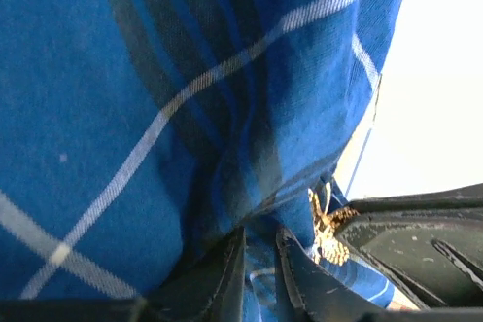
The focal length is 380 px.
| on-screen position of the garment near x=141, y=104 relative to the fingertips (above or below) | Above |
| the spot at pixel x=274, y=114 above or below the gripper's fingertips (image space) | Above |
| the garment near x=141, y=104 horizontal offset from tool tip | Left 24 mm |
